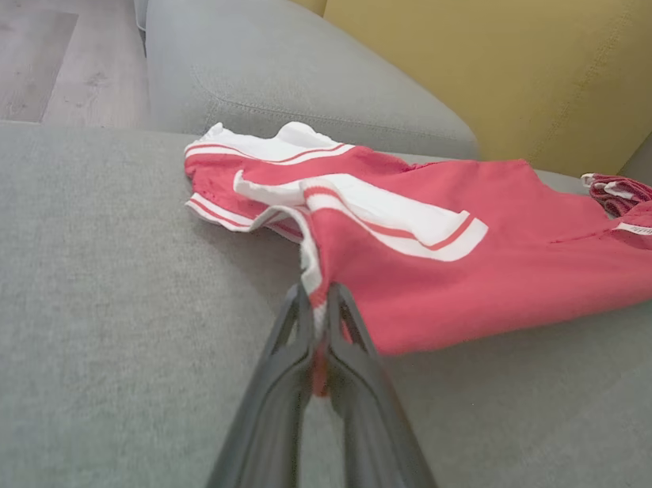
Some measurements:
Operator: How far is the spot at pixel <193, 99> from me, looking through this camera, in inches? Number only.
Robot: 21.4
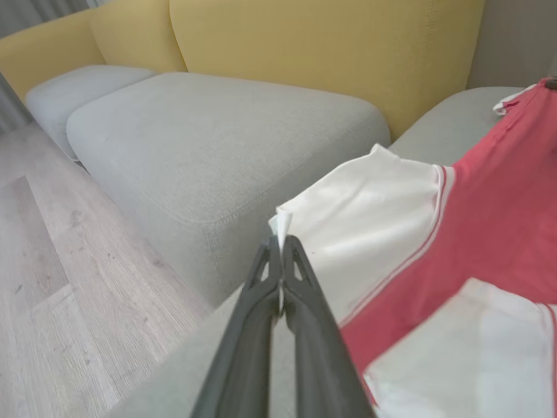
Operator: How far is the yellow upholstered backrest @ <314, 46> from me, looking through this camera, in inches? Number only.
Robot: 30.4
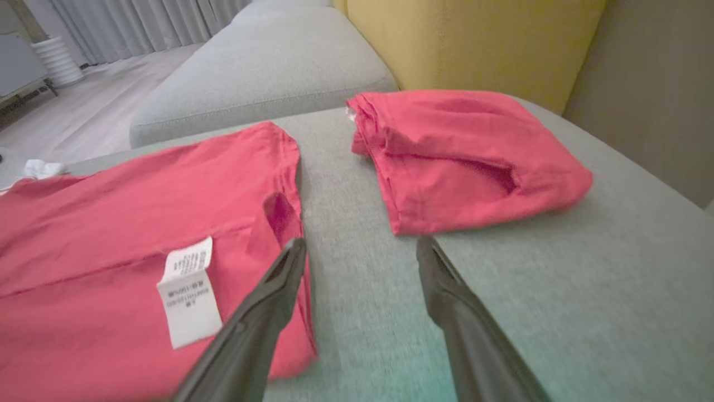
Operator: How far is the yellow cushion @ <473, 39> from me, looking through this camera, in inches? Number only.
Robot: 16.5
